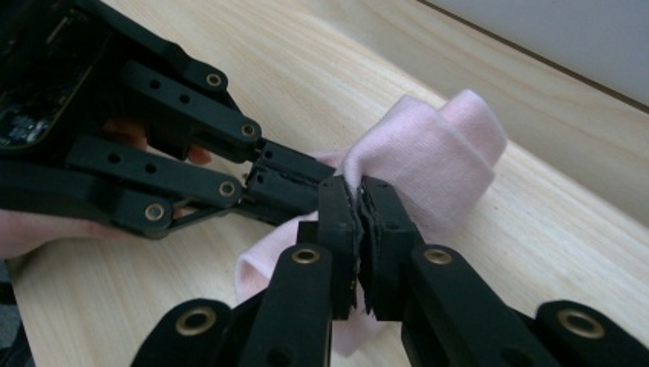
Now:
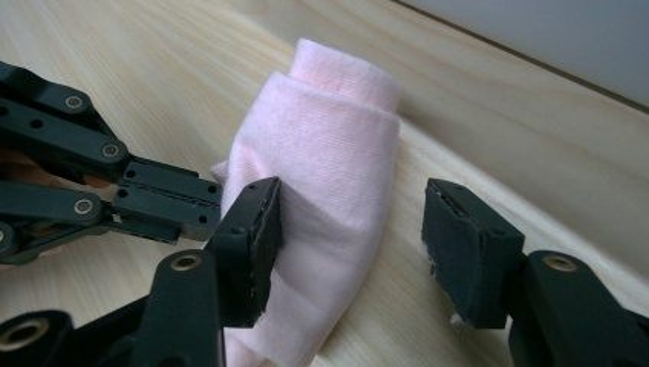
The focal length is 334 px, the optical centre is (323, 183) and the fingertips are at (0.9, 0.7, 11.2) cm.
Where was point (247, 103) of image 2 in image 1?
[328, 95]
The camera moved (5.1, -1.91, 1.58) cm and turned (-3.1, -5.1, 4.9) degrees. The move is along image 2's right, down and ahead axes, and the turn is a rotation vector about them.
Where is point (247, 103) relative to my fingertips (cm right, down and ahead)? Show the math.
In image 1: (328, 95)
Lens distortion: small
Corrected for the turn = (328, 95) rotated by (3.1, 5.1, -4.9) degrees = (350, 74)
Parallax in x = 350 − 247 = 103 px
Pixels from centre = 350 − 323 = 27 px
Depth = (focal length × move right − pixels from centre × move ahead) / parallax = (334 × 5.1 − 27 × 1.58) / 103 = (1703.4 − 42.66) / 103 = 1660.74 / 103 = 16.1 cm
Right of the camera = (x − centre x) × depth / focal length = (247 − 323) × 16.1 / 334 = -3.7 cm
Down from the camera = (y − centre y) × depth / focal length = (103 − 183) × 16.1 / 334 = -3.9 cm
From the fingertips = (right, down, depth) − fingertips = (-3.7, -3.9, 16.1) − (0.9, 0.7, 11.2) = (-4.6, -4.6, 4.9) cm
If I closed now, would that point be between the fingertips? no
